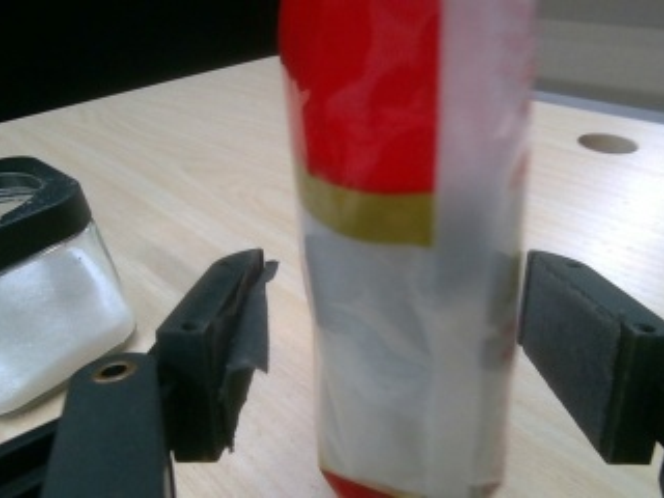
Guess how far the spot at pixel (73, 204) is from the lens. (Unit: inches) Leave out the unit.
7.1
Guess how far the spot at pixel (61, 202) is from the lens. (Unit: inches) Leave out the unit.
6.9
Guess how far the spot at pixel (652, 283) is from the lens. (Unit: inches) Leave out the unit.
9.3
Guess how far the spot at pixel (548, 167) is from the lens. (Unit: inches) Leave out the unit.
14.0
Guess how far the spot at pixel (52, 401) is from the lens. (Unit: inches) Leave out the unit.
8.0
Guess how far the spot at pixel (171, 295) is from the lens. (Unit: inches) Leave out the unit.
10.1
